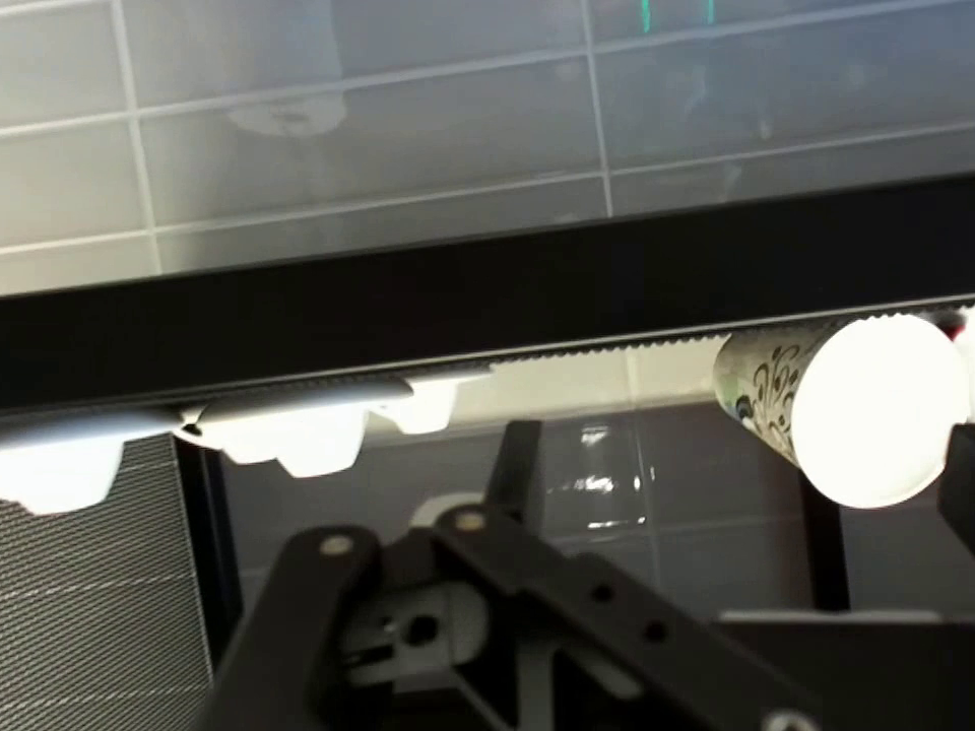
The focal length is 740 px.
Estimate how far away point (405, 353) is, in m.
0.279
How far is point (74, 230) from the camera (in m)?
0.652
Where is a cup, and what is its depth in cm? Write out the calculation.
Position in the image: (845, 389)
Edge pixels: (741, 423), (969, 404)
Apparent size = √((969 - 741)² + (423 - 404)²) = 229 px
Actual size ≈ 10.7 cm
Distance from the camera = focal length × actual size / apparent size = 740 × 10.7 / 229 = 34.6 cm
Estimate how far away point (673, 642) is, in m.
0.082
